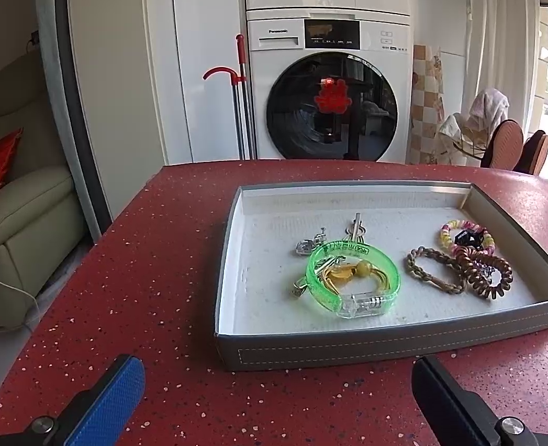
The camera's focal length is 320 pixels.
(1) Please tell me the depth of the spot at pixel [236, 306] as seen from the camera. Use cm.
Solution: 24.5 cm
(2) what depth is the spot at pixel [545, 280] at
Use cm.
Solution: 21.9 cm
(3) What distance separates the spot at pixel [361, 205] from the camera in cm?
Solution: 36.4 cm
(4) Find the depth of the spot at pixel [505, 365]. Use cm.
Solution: 17.2 cm
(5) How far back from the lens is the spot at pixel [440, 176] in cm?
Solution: 45.9 cm
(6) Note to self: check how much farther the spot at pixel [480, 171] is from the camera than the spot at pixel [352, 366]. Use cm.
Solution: 28.8 cm
